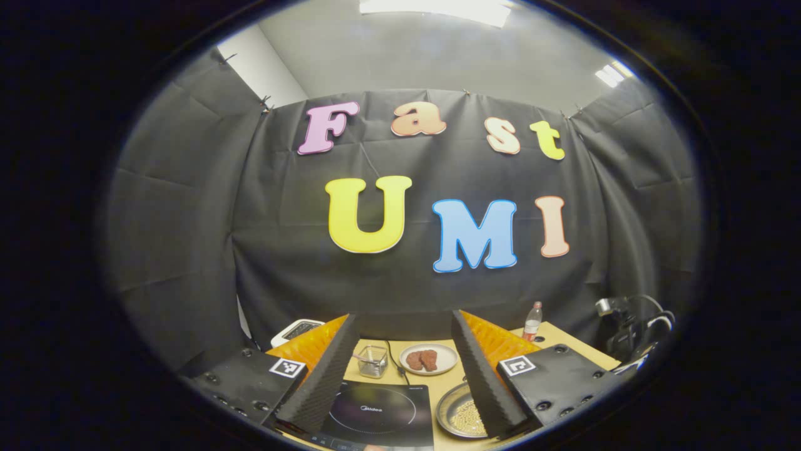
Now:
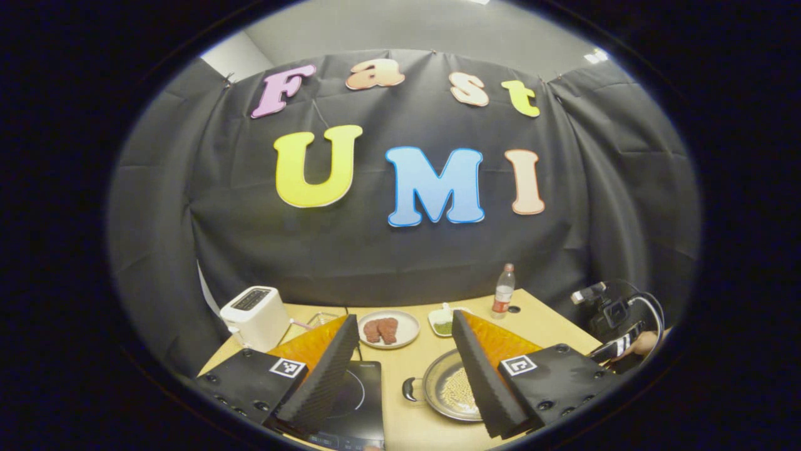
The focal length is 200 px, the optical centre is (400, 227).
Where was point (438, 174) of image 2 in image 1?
[478, 225]
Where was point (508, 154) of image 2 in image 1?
[538, 201]
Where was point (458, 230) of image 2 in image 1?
[493, 274]
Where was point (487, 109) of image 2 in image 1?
[519, 156]
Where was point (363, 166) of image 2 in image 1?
[412, 216]
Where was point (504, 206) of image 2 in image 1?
[533, 251]
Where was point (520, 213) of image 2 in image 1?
[548, 256]
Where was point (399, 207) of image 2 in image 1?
[443, 255]
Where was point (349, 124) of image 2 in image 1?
[399, 174]
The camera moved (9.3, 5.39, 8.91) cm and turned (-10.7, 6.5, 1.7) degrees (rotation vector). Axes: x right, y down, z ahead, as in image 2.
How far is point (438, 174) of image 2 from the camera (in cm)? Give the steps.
In image 1: (478, 225)
Lens distortion: too large to triangulate
Estimated depth: about 75.1 cm
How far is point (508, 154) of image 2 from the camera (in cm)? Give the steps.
In image 1: (538, 201)
Lens distortion: too large to triangulate
Estimated depth: about 74.6 cm
